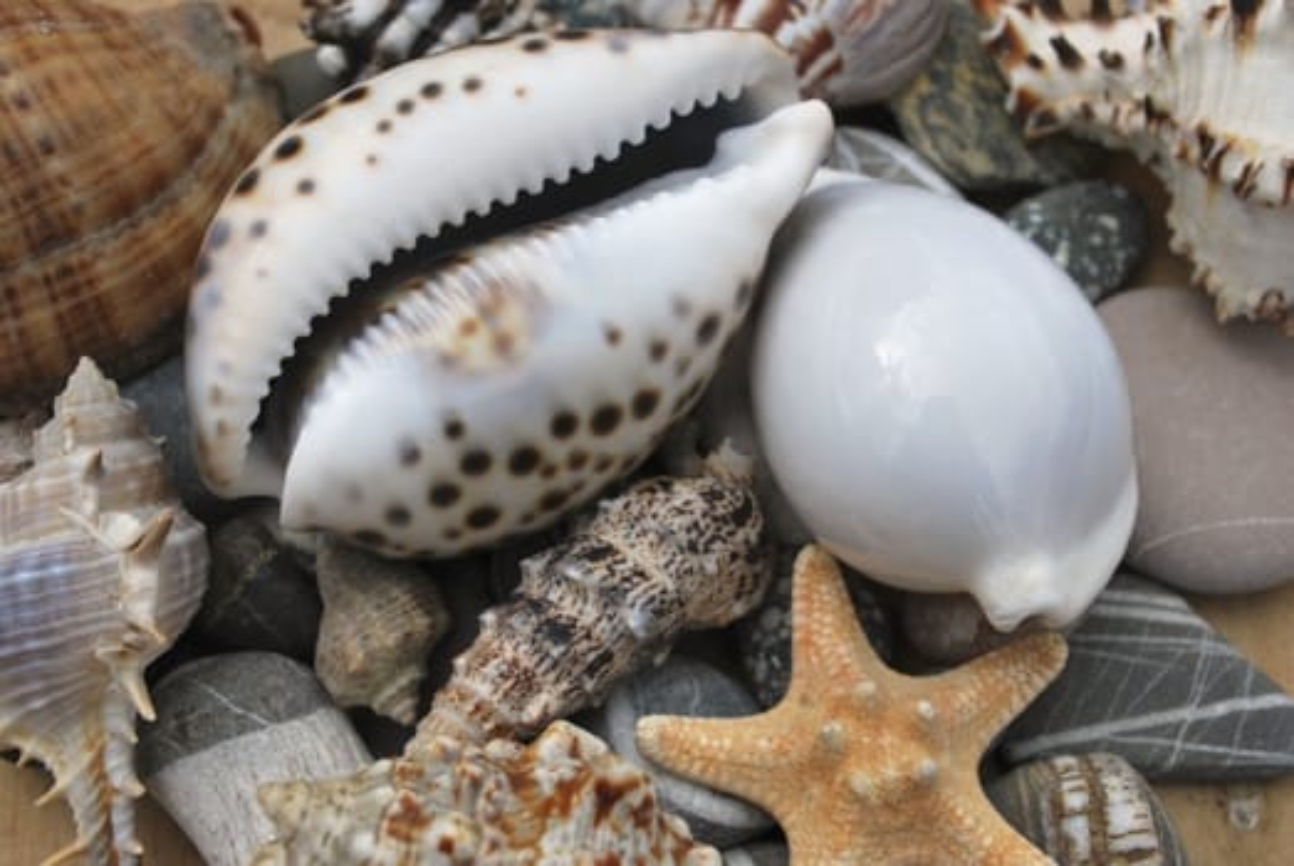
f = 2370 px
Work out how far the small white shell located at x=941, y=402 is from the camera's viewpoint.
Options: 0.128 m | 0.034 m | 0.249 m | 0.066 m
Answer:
0.249 m
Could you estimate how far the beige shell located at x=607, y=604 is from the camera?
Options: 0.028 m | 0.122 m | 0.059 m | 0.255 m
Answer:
0.255 m
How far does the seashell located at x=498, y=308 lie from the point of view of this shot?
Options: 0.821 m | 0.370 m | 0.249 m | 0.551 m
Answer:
0.249 m
